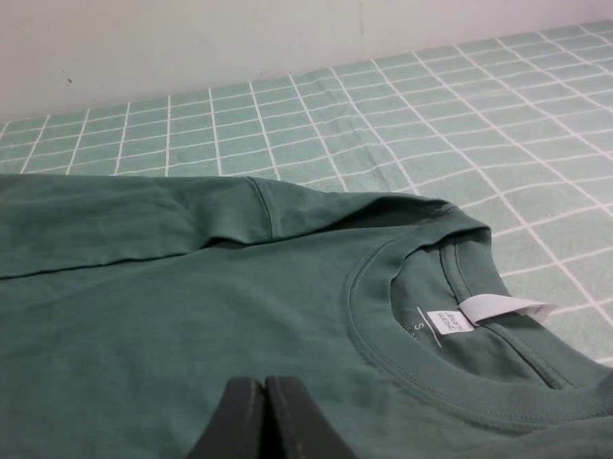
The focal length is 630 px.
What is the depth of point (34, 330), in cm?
39.6
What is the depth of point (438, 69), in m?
0.694
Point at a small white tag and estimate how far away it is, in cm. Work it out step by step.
Position in the image: (450, 320)
Opposite edges: (433, 322), (470, 322)
Size in the image = 470 - 433 = 37 px
Real size ≈ 2.0 cm
Depth = focal length * real size / size in the image = 630 * 2.0 / 37 = 34.1 cm
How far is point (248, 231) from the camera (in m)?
0.441
